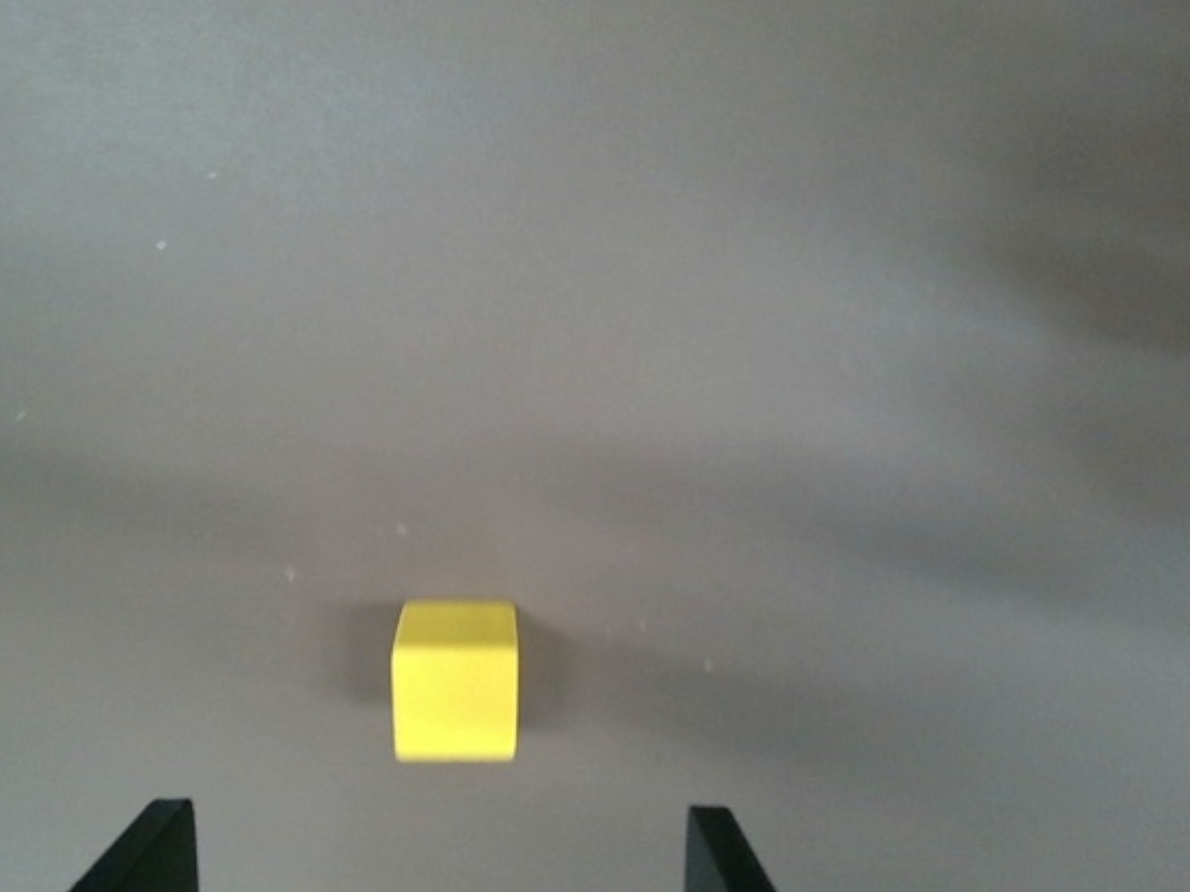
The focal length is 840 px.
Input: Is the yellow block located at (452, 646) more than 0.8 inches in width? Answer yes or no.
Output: yes
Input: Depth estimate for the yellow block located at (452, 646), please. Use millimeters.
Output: 329 millimeters
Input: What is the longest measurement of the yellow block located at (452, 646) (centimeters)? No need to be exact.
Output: 7 centimeters
